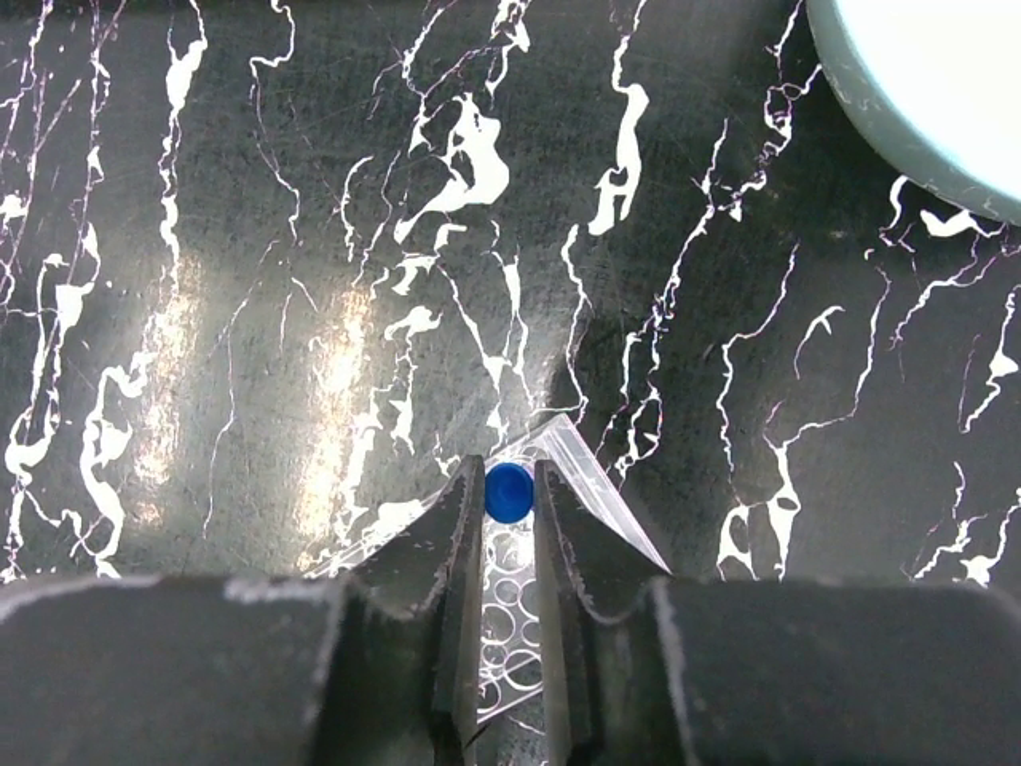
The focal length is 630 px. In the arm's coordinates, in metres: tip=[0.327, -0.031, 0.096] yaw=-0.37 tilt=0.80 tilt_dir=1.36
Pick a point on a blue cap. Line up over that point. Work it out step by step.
Blue cap: pixel (508, 482)
Spot straight below the gripper: (509, 471)
Gap right in the image ≈ -0.001 m
Gap up in the image ≈ -0.004 m
Image right, in the arm's axes = (cos(yaw), sin(yaw)) = (cos(-0.37), sin(-0.37)) = (0.932, -0.362)
Image up, in the arm's axes = (-sin(yaw), cos(yaw)) = (0.362, 0.932)
Move = gap right × image right + gap up × image up = -0.001 × (0.932, -0.362) + (-0.004) × (0.362, 0.932) = (-0.002, -0.003) m
New position = tip + move = (0.327, -0.031) + (-0.002, -0.003) = (0.325, -0.034) m
Length of the move = √((-0.002)² + (-0.003)²) = 0.004 m
Lined up before the move (within 0.02 m)? 0.004 < 0.02, so yes
